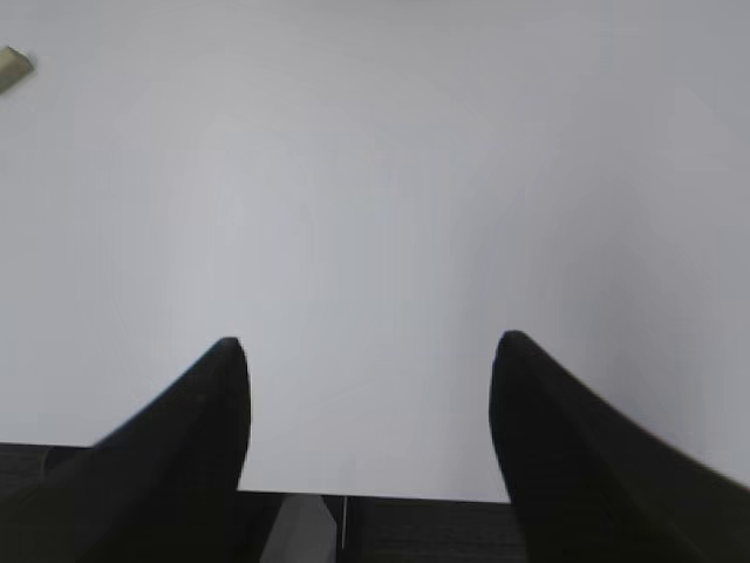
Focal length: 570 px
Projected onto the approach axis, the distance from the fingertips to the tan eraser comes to 0.31 m.
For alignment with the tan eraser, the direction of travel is left.
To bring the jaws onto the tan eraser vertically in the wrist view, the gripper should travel 0.03 m up.
